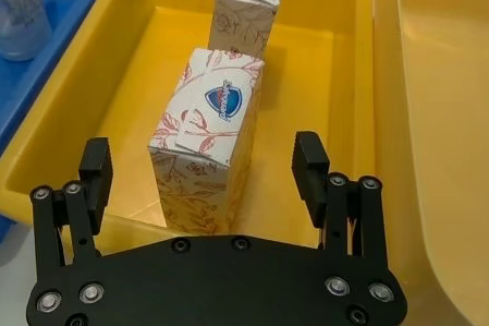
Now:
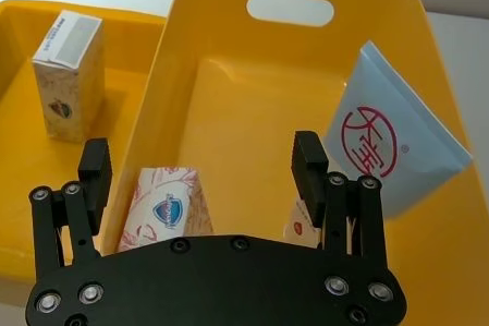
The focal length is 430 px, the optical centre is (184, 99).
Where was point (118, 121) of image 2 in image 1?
[281, 84]
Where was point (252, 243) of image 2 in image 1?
on the gripper
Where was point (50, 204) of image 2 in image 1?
on the gripper
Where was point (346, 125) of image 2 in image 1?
out of view
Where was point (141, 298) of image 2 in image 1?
on the gripper
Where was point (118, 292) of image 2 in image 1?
on the gripper
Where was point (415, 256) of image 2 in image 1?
out of view
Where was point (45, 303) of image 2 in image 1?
on the gripper
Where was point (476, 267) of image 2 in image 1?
out of view
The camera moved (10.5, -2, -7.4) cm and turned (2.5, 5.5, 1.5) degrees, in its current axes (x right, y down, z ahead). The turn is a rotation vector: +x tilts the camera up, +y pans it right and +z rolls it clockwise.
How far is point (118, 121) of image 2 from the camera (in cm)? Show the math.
In image 1: (281, 84)
Lens distortion: small
Without the rotation = (281, 84) rotated by (-2.5, -5.5, -1.5) degrees = (238, 101)
Disparity in x = 238 - 118 = 120 px
Pixels from centre = 238 - 184 = 54 px
Depth = (focal length * move right - pixels from centre * move ahead) / disparity = (430 * 10.5 - 54 * (-7.4)) / 120 = (4515 - (-399.6)) / 120 = 4914.6 / 120 = 41.0 cm
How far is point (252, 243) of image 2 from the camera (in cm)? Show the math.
In image 1: it moves with the camera, so can't triangulate
Estimated depth ~ 11.9 cm
